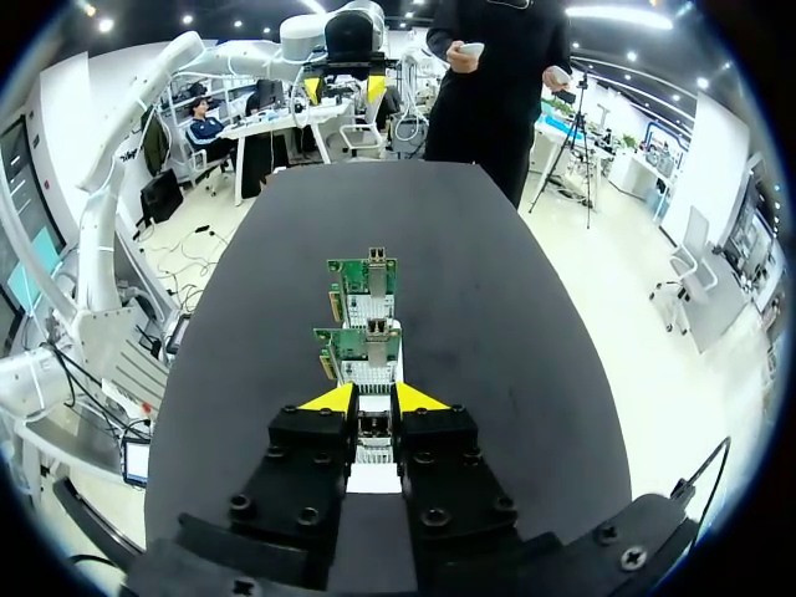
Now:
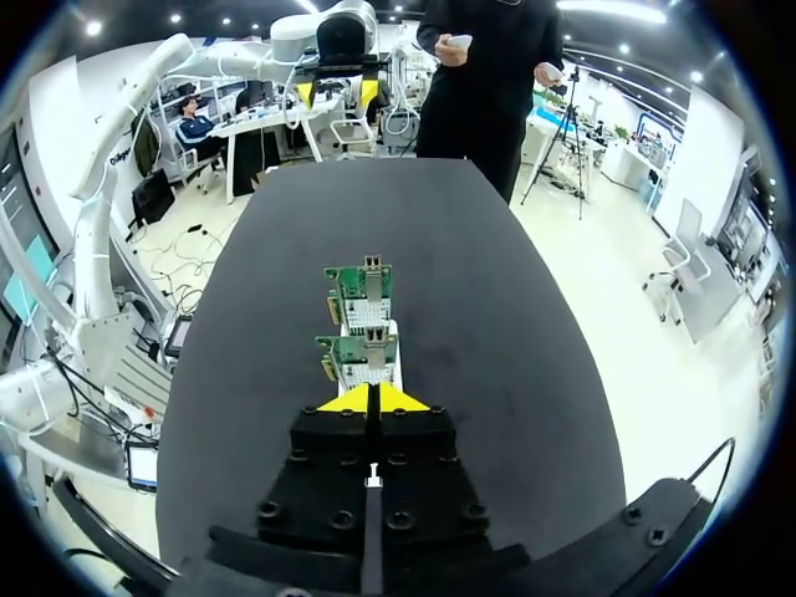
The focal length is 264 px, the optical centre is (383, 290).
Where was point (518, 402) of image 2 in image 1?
[523, 408]
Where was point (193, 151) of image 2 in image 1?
[202, 152]
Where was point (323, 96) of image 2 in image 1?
[333, 100]
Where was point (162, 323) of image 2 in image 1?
[165, 322]
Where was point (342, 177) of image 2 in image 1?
[350, 177]
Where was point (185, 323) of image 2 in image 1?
[186, 321]
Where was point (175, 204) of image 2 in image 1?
[184, 204]
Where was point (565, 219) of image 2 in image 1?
[573, 228]
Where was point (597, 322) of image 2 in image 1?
[604, 332]
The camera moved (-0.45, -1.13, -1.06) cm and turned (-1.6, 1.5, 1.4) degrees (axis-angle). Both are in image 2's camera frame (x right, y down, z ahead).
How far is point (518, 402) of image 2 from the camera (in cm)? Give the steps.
Same point in image 1: (523, 408)
Lens distortion: too large to triangulate
Depth by eye ≈ 28.7 cm
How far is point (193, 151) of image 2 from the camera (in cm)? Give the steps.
Same point in image 1: (202, 152)
Lens distortion: too large to triangulate
Depth by eye ≈ 195.6 cm
